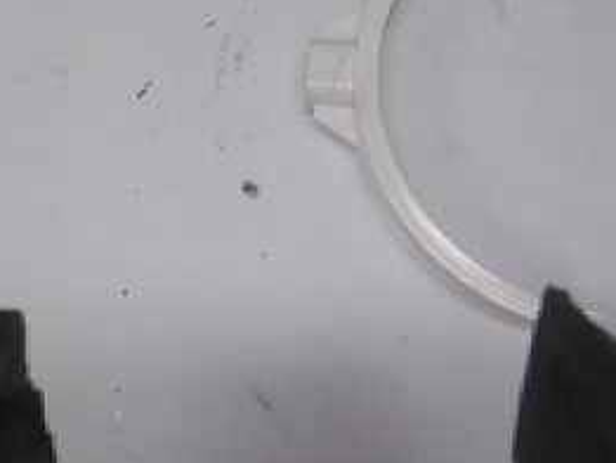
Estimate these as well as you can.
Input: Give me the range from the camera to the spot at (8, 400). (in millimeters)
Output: 110 millimetres
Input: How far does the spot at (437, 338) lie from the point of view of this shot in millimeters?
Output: 288 millimetres
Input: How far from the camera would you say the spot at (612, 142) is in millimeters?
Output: 297 millimetres
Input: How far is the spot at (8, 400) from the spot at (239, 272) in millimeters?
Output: 180 millimetres
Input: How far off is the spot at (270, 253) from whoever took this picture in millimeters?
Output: 290 millimetres
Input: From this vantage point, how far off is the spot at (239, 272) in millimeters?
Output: 289 millimetres
